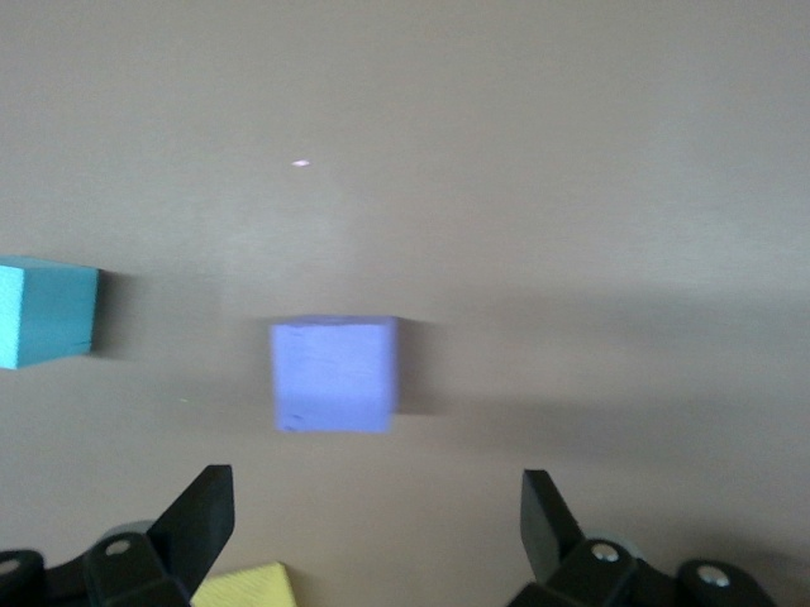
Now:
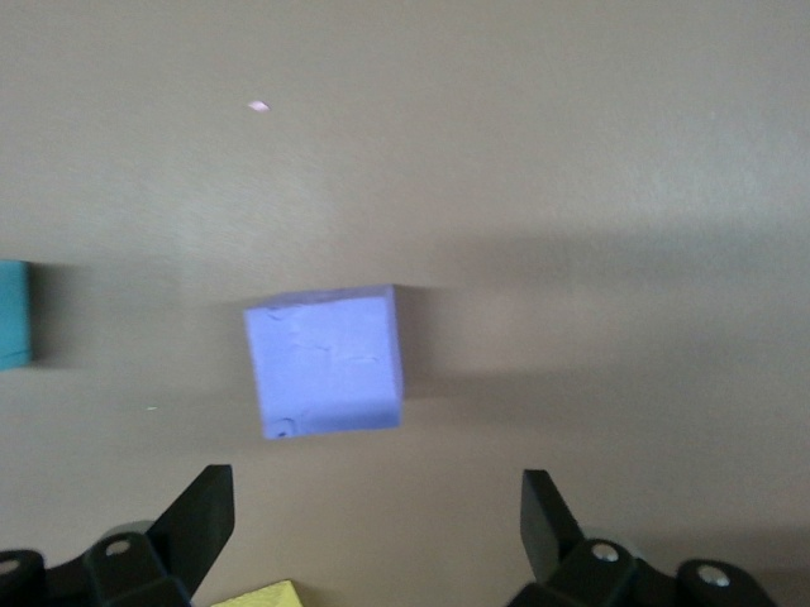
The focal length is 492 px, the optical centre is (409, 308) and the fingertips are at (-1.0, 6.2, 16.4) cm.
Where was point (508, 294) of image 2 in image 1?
[493, 334]
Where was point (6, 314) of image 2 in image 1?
[76, 310]
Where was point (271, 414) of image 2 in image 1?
[284, 410]
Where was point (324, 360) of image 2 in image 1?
[332, 372]
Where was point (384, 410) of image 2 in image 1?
[376, 417]
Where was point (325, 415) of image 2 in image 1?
[328, 416]
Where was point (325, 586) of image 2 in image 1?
[312, 571]
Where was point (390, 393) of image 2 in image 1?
[383, 404]
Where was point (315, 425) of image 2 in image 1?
[319, 423]
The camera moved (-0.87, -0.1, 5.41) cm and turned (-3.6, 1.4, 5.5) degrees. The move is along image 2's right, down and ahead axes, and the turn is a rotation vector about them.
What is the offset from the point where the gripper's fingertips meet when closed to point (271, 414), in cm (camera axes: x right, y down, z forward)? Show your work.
In image 1: (284, 410)
Lens distortion: small
Without the rotation = (284, 410) rotated by (3.6, -1.4, -5.5) degrees = (282, 391)
Parallax in y = 391 - 414 = -23 px
Pixels from centre = 391 - 308 = 83 px
Depth = (focal length * move down - pixels from centre * move ahead) / parallax = (492 * (-0.1) - 83 * 5.41) / (-23) = (-49.2 - 449.03) / (-23) = -498.23 / (-23) = 21.7 cm
Right of the camera = (x - centre x) * depth / focal length = (271 - 409) * 21.7 / 492 = -6.1 cm
Down from the camera = (y - centre y) * depth / focal length = (414 - 308) * 21.7 / 492 = 4.7 cm
From the fingertips = (right, down, depth) - fingertips = (-6.1, 4.7, 21.7) - (-1.0, 6.2, 16.4) = (-5.1, -1.5, 5.3) cm
Between the fingers? no
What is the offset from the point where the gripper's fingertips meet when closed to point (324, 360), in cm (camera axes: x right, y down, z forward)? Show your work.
In image 1: (332, 372)
Lens distortion: small, but the point shifts too little to triangulate reliably
Estimated depth ≈ 21.5 cm
Right of the camera = (x - centre x) * depth / focal length = (324 - 409) * 21.5 / 492 = -3.7 cm
Down from the camera = (y - centre y) * depth / focal length = (360 - 308) * 21.5 / 492 = 2.3 cm
From the fingertips = (right, down, depth) - fingertips = (-3.7, 2.3, 21.5) - (-1.0, 6.2, 16.4) = (-2.7, -3.9, 5.1) cm
Between the fingers? no
